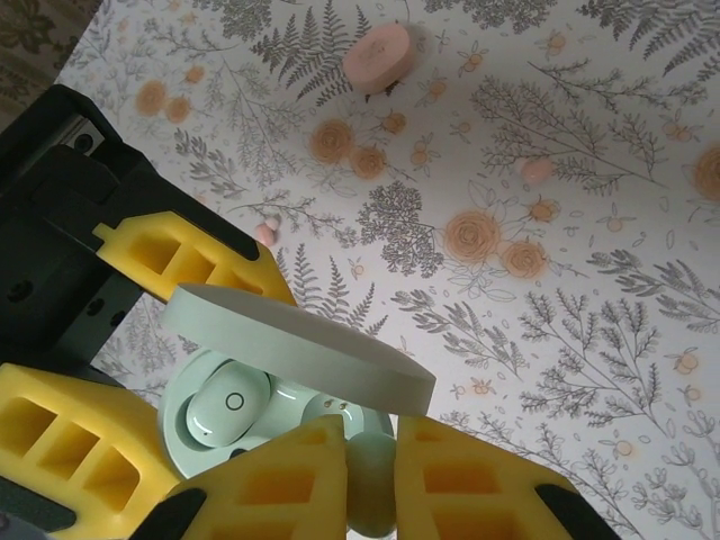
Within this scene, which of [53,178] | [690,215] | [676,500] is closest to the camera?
[53,178]

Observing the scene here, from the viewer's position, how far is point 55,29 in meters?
0.542

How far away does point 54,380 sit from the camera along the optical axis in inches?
4.10

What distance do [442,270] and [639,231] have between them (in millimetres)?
137

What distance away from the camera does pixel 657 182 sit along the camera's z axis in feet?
0.985

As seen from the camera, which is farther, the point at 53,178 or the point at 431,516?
the point at 53,178

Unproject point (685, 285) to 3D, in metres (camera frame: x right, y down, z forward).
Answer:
(0.212, 0.010, 0.286)

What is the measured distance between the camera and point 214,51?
1.436ft

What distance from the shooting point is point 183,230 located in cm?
11.5

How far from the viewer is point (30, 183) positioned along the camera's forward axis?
0.356 ft

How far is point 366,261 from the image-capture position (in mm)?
356

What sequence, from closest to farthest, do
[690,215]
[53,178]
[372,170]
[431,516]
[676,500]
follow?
[431,516], [53,178], [676,500], [690,215], [372,170]

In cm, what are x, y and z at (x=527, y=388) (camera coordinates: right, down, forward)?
(11.4, 8.3, 30.6)

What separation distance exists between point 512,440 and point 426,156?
221mm

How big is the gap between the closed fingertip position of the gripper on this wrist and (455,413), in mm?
243

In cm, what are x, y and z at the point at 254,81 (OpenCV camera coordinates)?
(-10.3, -17.9, 41.7)

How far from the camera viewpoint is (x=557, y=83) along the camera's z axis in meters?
0.331

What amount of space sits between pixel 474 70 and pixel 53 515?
370 millimetres

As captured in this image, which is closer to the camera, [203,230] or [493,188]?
[203,230]

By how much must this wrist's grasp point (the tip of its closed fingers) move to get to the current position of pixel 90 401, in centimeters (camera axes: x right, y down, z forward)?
(-6.6, -0.4, 1.0)

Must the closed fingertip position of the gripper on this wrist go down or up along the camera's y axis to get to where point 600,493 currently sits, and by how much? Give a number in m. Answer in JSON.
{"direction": "down", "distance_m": 0.110}

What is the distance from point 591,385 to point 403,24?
32.5 cm

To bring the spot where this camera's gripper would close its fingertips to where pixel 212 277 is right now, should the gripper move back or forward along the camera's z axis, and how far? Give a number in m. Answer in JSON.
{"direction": "forward", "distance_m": 0.023}

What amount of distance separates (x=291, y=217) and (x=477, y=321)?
0.178 metres

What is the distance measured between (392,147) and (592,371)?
0.225 metres

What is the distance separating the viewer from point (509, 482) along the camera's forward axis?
2.51 inches
